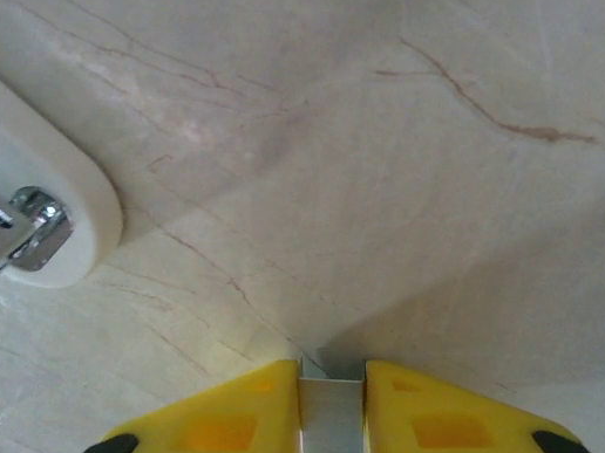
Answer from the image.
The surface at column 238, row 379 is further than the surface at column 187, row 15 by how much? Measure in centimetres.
Something like 2.1cm.
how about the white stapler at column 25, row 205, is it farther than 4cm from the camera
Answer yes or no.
yes
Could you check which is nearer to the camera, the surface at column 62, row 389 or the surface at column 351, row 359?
That's the surface at column 351, row 359.
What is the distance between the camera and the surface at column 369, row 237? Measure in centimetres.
Depth: 7.5cm.
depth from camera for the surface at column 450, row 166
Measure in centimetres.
Close to 6.6cm.
